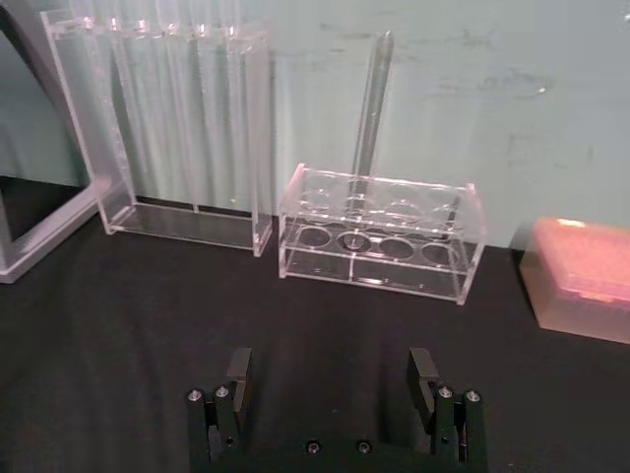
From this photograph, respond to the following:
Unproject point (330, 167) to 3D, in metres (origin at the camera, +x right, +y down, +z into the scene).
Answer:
(0.017, -0.067, 0.372)

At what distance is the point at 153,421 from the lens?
223mm

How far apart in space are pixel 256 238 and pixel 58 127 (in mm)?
257

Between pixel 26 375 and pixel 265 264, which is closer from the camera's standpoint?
pixel 26 375

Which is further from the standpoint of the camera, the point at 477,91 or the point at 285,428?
the point at 477,91

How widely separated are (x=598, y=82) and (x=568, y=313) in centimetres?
17.6

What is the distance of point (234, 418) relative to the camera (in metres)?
0.127

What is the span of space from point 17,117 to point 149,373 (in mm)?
345

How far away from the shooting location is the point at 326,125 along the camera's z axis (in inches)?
13.77

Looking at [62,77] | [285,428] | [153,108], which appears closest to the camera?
[285,428]

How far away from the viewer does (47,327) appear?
275mm

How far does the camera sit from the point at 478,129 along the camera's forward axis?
32.6 centimetres

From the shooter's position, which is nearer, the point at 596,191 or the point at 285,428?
the point at 285,428

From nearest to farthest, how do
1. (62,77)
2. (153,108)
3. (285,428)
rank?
(285,428) → (62,77) → (153,108)

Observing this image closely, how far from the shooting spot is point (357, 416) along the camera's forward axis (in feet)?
0.765

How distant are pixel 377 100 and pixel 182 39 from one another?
6.27 inches

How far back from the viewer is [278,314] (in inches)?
11.69

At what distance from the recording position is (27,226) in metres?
0.380

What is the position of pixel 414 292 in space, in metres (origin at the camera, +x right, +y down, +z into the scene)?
(0.085, 0.046, 0.323)

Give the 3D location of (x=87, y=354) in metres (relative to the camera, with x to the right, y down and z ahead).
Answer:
(-0.152, 0.079, 0.259)

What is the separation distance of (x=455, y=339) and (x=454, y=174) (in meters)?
0.150

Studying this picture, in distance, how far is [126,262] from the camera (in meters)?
0.338

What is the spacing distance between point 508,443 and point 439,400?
0.132 metres
